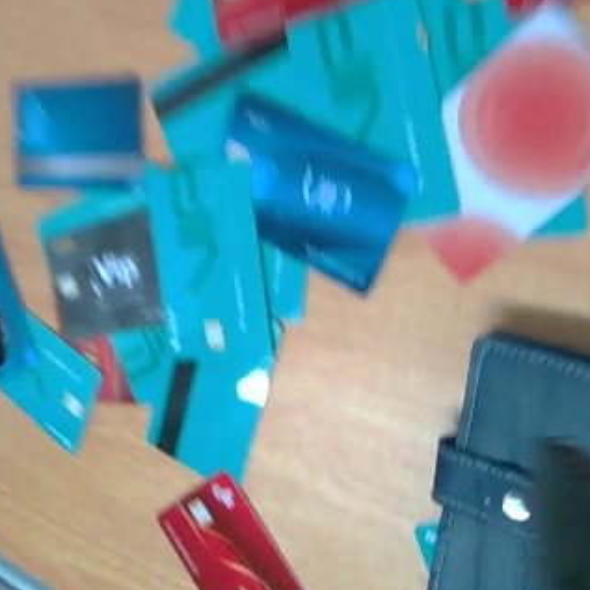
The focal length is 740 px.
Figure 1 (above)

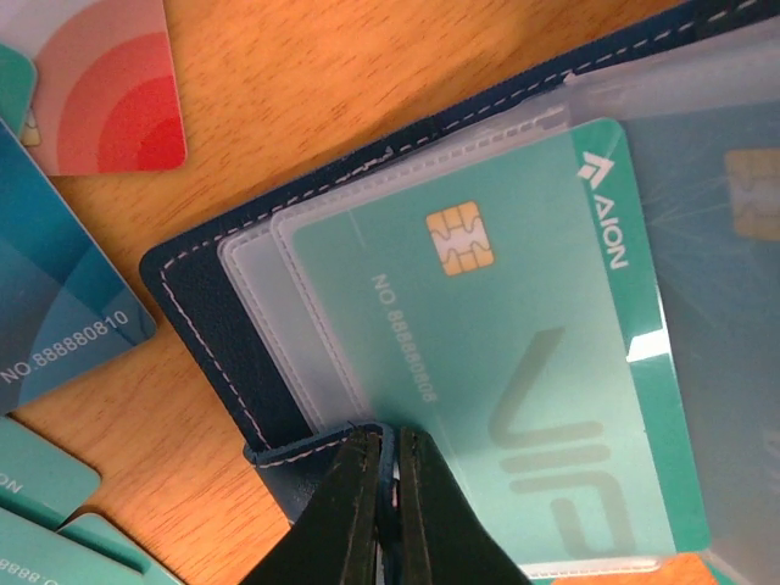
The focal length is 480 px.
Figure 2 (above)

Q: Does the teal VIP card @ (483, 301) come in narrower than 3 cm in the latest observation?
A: No
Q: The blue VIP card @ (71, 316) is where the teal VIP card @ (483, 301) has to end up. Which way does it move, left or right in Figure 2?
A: left
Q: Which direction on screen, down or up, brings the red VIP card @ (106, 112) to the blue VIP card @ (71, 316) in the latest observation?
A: down
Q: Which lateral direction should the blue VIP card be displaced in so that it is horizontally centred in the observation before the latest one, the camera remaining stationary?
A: right
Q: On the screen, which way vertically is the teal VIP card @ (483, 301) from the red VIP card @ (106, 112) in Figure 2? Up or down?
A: down
